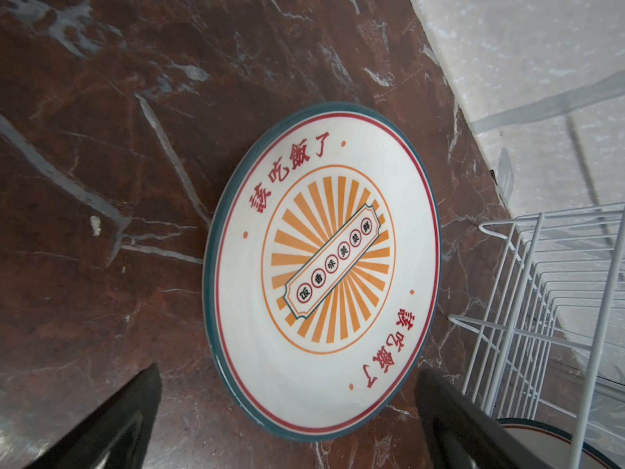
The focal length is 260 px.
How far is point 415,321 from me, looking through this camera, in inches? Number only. 9.1
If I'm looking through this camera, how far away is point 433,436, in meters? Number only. 0.089
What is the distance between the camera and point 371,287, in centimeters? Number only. 21.6
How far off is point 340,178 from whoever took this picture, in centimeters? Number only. 18.9
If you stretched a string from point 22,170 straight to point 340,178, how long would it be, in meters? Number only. 0.168
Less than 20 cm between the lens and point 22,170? Yes
